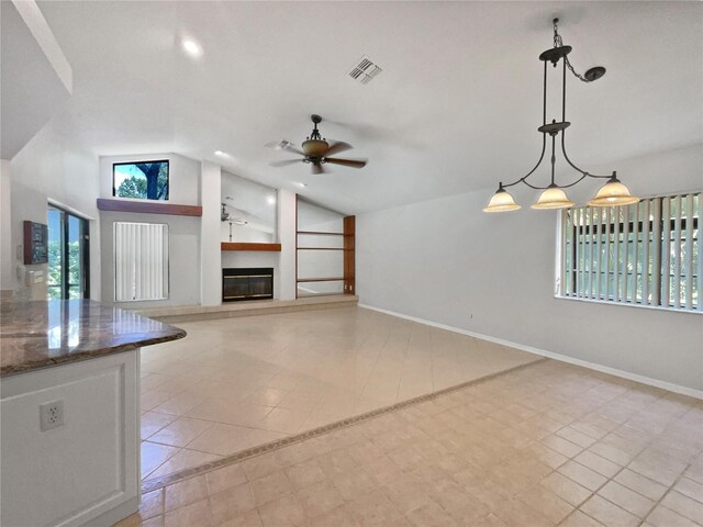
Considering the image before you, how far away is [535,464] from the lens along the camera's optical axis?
2.06m

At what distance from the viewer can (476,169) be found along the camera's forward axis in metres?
4.50

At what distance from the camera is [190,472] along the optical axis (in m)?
1.94

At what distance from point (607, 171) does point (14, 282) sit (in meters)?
6.33

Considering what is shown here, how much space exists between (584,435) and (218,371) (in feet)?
12.0

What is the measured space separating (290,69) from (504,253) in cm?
392

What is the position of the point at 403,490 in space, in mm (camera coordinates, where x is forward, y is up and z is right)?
(1825, -1351, 311)

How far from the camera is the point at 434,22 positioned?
7.60 ft

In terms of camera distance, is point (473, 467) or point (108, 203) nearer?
point (473, 467)

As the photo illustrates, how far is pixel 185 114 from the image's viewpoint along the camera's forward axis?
15.4 feet

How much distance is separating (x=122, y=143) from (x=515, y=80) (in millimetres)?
6332

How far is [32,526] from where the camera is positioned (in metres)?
1.31

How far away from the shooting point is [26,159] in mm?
3117

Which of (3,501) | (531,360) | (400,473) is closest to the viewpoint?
(3,501)

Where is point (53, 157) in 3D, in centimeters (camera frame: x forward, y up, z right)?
(381, 132, -371)

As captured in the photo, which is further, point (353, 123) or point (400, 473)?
point (353, 123)

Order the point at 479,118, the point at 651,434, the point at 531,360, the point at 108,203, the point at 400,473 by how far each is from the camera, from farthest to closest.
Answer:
the point at 108,203, the point at 531,360, the point at 479,118, the point at 651,434, the point at 400,473

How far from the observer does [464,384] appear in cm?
333

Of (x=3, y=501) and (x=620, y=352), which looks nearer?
(x=3, y=501)

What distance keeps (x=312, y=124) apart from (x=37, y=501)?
167 inches

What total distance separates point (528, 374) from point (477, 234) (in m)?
2.42

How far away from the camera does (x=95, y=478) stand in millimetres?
1479

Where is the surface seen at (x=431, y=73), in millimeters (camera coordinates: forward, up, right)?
(2838, 1765, 738)
